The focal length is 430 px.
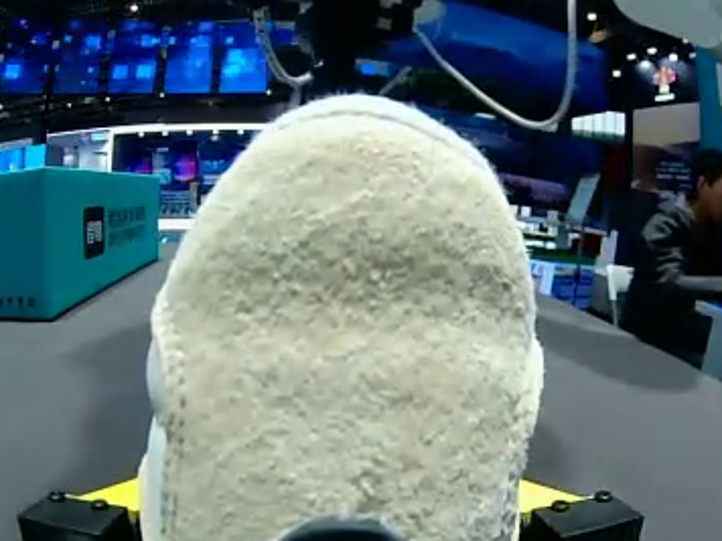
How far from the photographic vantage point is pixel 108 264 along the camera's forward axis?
0.45 metres

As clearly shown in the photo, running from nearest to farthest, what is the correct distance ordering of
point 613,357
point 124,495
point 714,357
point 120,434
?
1. point 124,495
2. point 120,434
3. point 613,357
4. point 714,357

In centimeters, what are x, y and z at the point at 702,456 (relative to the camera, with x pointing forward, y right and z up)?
(17.1, 20.0, -9.9)

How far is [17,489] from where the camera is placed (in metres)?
0.11

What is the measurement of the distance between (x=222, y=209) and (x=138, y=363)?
0.24 metres

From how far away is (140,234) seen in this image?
22.18 inches

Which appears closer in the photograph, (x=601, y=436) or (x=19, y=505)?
(x=19, y=505)

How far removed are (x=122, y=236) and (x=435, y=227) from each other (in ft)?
1.75

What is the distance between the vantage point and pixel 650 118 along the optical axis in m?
3.83

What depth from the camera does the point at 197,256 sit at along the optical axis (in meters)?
0.06

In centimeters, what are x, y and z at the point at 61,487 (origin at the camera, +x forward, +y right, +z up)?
(12.4, -12.0, -8.2)

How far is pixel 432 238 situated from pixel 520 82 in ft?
12.44

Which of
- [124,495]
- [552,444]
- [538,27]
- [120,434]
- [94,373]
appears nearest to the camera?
[124,495]

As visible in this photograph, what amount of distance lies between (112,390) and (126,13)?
636.1cm

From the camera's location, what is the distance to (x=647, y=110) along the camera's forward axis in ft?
12.62

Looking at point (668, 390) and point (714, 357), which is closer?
point (668, 390)

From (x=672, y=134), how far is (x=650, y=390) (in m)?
4.79

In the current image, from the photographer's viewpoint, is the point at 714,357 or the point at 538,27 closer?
the point at 714,357

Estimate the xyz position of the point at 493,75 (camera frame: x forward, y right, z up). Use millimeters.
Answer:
(3154, 1079, 1619)

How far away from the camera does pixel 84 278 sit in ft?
1.25

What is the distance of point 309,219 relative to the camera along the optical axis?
5.9cm

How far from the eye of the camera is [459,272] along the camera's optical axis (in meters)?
0.06

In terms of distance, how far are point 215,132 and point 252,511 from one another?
585.1 centimetres
